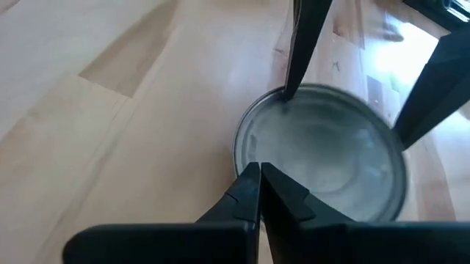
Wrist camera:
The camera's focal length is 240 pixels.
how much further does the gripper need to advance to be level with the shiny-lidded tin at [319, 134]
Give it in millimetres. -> Roughly 32 mm.
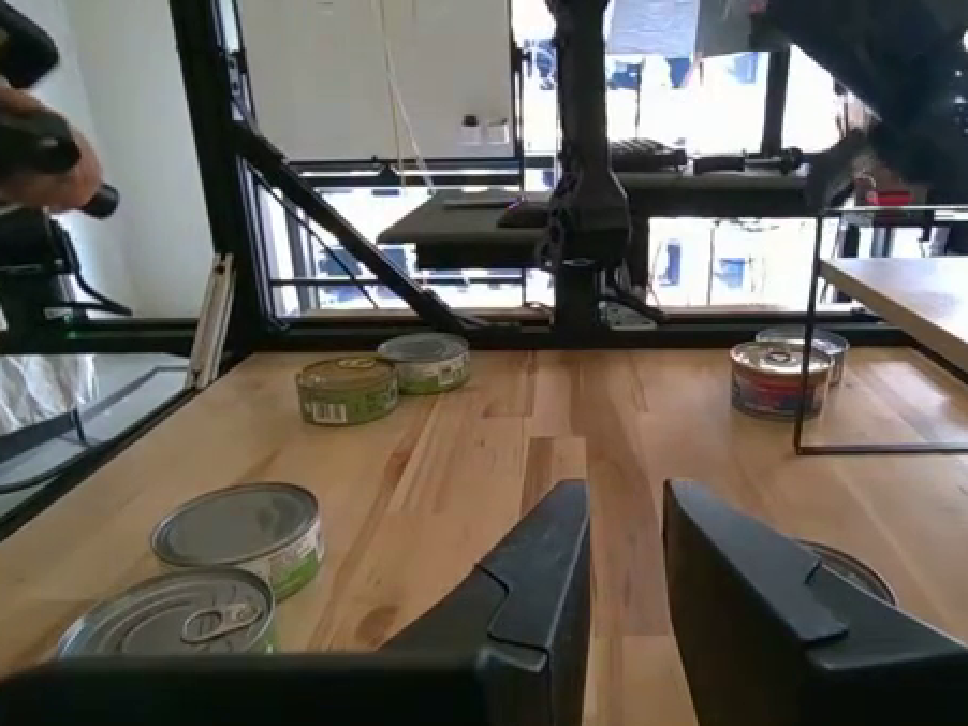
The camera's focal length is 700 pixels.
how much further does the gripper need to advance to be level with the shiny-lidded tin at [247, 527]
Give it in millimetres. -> Roughly 234 mm.
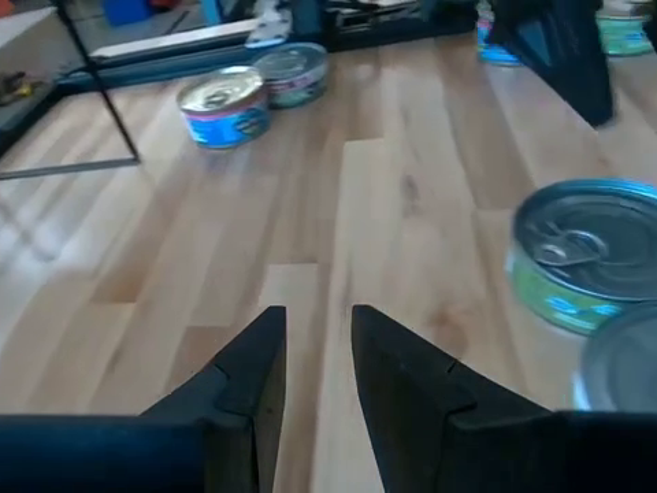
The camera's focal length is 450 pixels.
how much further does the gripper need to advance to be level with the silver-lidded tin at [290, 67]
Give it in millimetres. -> Roughly 391 mm.
